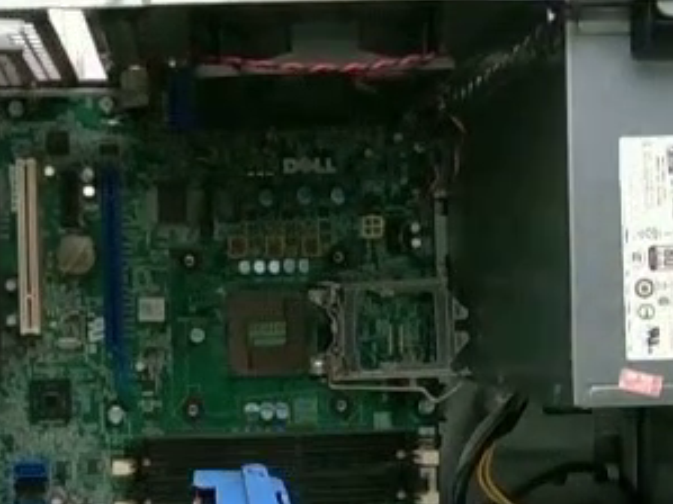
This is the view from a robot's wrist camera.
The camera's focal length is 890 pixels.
The range from the camera to the power supply at (521, 210) is three hundred seventy-two millimetres.
Measured from the camera, point (503, 349) is three hundred ninety-one millimetres away.
Relative to the camera, point (154, 349) is deeper than point (550, 86) by ninety-four millimetres.
